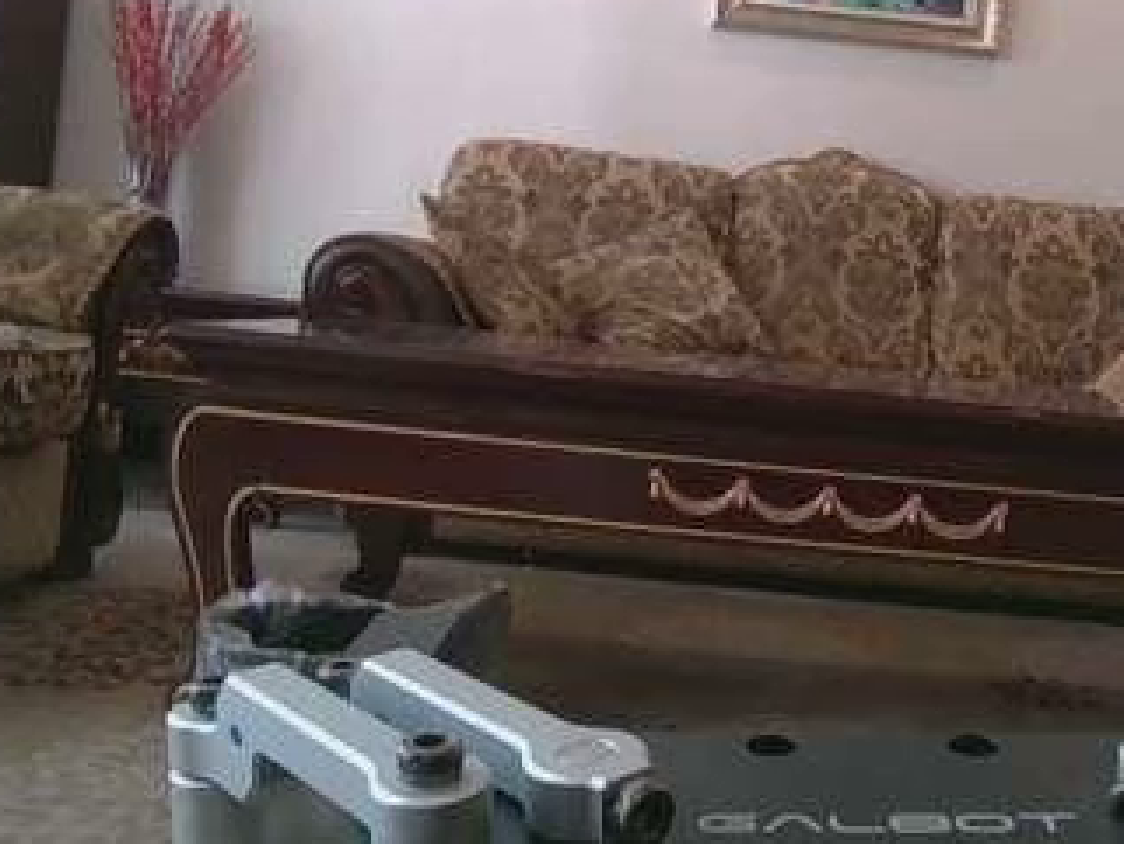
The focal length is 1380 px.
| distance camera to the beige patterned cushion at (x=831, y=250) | 138.2 inches |
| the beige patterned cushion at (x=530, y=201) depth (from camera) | 137.5 inches |
